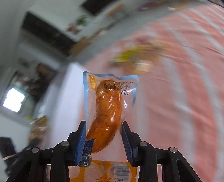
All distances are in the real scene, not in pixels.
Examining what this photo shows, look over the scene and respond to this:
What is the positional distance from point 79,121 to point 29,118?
3.90 m

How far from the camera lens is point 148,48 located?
327mm

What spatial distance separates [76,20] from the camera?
234.8 centimetres

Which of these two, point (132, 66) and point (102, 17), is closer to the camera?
point (132, 66)

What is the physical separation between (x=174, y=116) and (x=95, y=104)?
0.17m

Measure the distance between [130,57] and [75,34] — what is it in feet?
10.20

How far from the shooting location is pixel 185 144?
143 mm

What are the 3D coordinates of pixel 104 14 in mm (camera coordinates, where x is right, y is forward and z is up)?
(-148, 2069, 1917)

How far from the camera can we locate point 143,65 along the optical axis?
0.31 m

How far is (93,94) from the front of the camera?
130 mm

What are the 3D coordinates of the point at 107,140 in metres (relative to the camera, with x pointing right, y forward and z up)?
(-0.005, 0.119, -0.062)

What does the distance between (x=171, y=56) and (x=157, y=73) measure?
72 mm

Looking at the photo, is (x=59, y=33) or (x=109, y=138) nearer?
(x=109, y=138)

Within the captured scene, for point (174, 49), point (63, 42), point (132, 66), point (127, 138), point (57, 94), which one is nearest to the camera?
point (127, 138)

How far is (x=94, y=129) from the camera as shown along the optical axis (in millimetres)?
120

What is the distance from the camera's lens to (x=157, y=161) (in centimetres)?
6.5

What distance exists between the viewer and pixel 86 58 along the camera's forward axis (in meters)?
2.21
